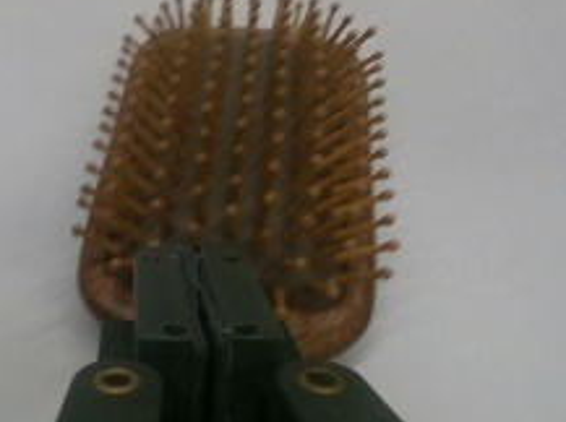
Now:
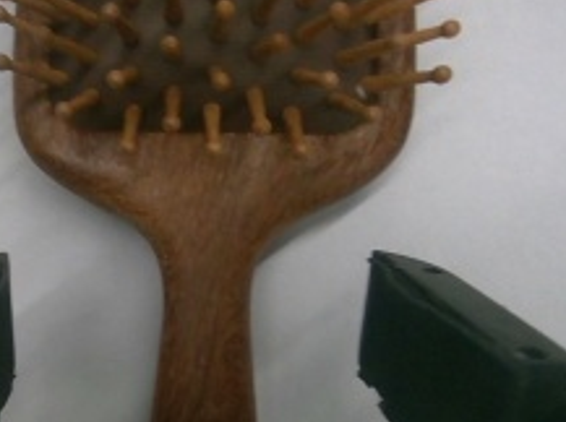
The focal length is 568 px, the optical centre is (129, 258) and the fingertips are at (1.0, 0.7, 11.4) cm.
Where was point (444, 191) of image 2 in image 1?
[406, 375]
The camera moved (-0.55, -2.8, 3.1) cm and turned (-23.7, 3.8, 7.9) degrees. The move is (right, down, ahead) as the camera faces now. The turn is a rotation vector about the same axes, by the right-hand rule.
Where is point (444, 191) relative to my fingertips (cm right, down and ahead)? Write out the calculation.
Same point in image 1: (406, 375)
Lens distortion: small
Without the rotation = (406, 375) rotated by (23.7, -3.8, -7.9) degrees = (361, 101)
Parallax in y = 101 − 191 = -90 px
Pixels from centre = 101 − 258 = -157 px
Depth = (focal length × move down − pixels from centre × move ahead) ÷ parallax = (568 × (-2.8) − (-157) × 3.1) ÷ (-90) = (-1590.4 − (-486.7)) ÷ (-90) = -1103.7 ÷ (-90) = 12.3 cm
Right of the camera = (x − centre x) × depth ÷ focal length = (444 − 129) × 12.3 ÷ 568 = 6.8 cm
Down from the camera = (y − centre y) × depth ÷ focal length = (191 − 258) × 12.3 ÷ 568 = -1.5 cm
From the fingertips = (right, down, depth) − fingertips = (6.8, -1.5, 12.3) − (1.0, 0.7, 11.4) = (5.8, -2.2, 0.9) cm
Between the fingers? no
